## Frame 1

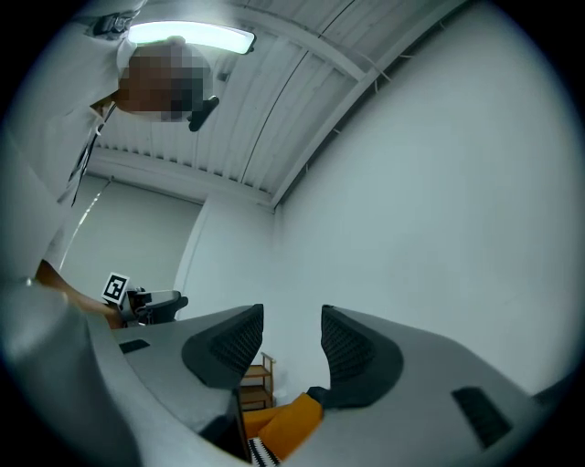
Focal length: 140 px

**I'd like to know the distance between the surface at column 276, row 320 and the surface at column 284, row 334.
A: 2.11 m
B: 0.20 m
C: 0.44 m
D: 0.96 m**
B: 0.20 m

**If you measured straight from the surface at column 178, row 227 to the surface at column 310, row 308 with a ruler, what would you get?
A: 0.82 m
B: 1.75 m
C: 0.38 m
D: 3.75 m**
B: 1.75 m

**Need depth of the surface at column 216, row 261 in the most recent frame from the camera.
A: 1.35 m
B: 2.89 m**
A: 1.35 m

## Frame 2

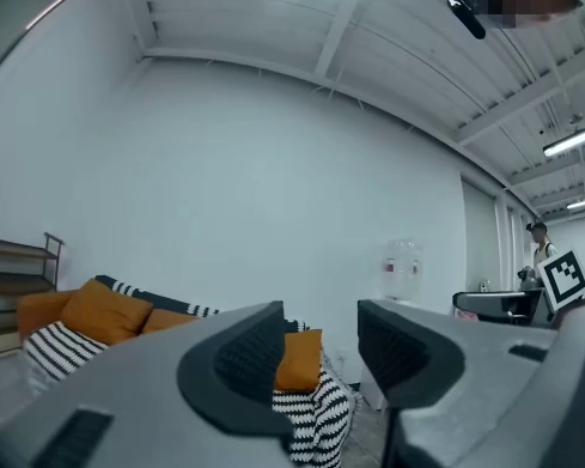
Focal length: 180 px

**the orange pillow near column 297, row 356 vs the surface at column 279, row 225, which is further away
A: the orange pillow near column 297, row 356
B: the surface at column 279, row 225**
B: the surface at column 279, row 225

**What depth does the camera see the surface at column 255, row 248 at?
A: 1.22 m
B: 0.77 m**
A: 1.22 m

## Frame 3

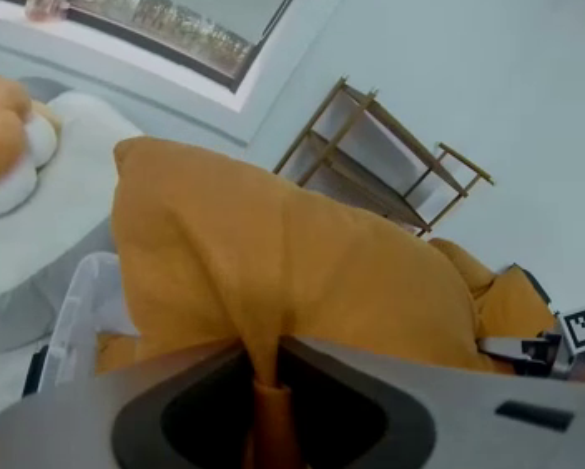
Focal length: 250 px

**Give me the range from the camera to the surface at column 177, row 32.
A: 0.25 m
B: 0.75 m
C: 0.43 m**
B: 0.75 m

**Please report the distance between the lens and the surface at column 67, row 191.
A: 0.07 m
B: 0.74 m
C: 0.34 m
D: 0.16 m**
C: 0.34 m

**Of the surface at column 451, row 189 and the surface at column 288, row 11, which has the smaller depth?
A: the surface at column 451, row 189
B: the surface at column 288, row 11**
B: the surface at column 288, row 11

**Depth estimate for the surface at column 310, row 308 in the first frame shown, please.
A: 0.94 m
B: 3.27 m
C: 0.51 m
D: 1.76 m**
A: 0.94 m

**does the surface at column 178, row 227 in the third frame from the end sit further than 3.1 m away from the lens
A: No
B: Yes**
A: No

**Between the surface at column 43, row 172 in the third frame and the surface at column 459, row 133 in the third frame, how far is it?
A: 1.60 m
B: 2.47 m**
A: 1.60 m

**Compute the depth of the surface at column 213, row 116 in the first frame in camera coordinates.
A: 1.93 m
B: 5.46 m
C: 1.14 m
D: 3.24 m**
C: 1.14 m

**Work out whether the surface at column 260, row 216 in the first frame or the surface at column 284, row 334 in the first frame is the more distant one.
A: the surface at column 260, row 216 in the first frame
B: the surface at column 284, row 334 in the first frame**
A: the surface at column 260, row 216 in the first frame

